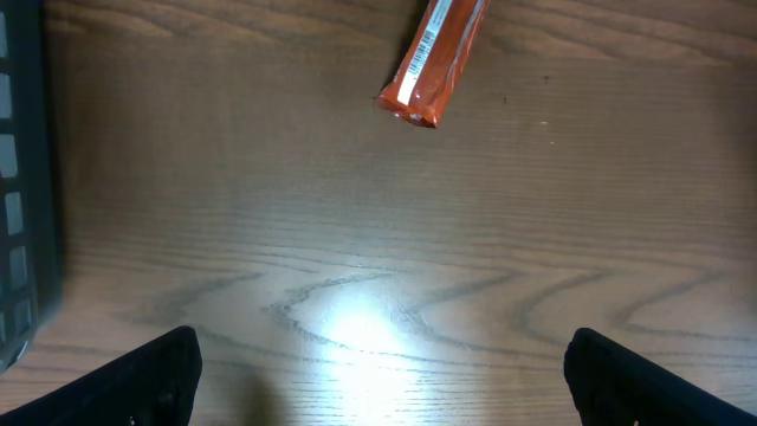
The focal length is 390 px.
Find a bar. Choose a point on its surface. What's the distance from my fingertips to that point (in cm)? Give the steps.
Where the fingertips would meet: at (378, 350), depth: about 9.5 cm
Bar: at (437, 59), depth: about 27.4 cm
Forward = object depth - fingertip depth = 27.4 - 9.5 = 17.9 cm
Right of the fingertips: about 4.0 cm
Down from the fingertips: about -14.4 cm
Distance = sqrt(forward^2 + right^2 + down^2) = sqrt(17.9^2 + 4.0^2 + (-14.4)^2) = 23.3 cm
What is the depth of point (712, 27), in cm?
31.2
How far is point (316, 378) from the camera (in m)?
0.336
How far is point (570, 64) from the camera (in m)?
0.308
